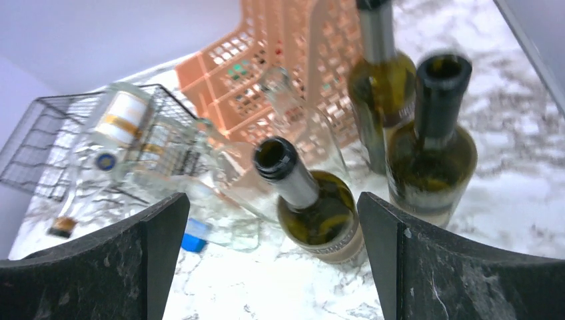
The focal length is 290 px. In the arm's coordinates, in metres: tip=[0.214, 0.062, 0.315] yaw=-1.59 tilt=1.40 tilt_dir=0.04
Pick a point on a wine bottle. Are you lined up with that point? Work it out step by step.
Wine bottle: pixel (316, 211)
Going straight down, the gripper lands at: (330, 252)
Gap right in the picture: about 0.000 m
Gap up in the picture: about 0.026 m
Picture right, in the arm's axes = (cos(yaw), sin(yaw)) = (cos(-1.59), sin(-1.59)) = (-0.019, -1.000)
Picture up, in the arm's axes = (-sin(yaw), cos(yaw)) = (1.000, -0.019)
Move = gap right * picture right + gap up * picture up = 0.000 * (-0.019, -1.000) + 0.026 * (1.000, -0.019) = (0.026, 0.000) m
Target = tip + move = (0.214, 0.062) + (0.026, 0.000) = (0.240, 0.062) m
Length of the move = sqrt(0.026^2 + 0.000^2) = 0.026 m
Lined up (within 0.02 m)? 0.026 >= 0.02, so no
